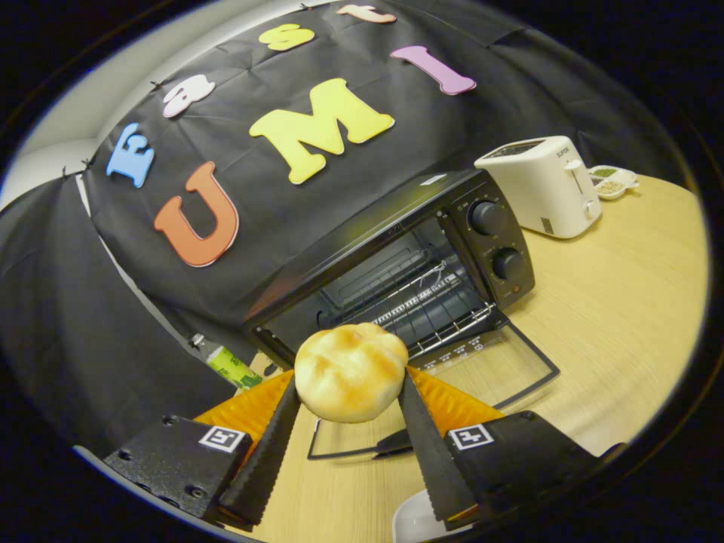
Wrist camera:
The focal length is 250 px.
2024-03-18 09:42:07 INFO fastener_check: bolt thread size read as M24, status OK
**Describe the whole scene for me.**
A gripper with two jaws holds a round, bread-like item in front of a black toaster oven with its door open. The oven stands on a light wooden table, next to a white toaster. Behind them, colourful letters are fixed to a black backdrop.

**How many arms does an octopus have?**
An octopus has eight arms.

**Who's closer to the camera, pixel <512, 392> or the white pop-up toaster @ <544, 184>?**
Pixel <512, 392>

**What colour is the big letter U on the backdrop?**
The letter U is orange-red.

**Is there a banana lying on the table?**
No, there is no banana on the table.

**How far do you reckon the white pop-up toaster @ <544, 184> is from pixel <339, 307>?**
42.3 cm

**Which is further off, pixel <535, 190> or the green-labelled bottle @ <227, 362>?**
The green-labelled bottle @ <227, 362>

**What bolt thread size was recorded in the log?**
The recorded bolt thread size was M24.

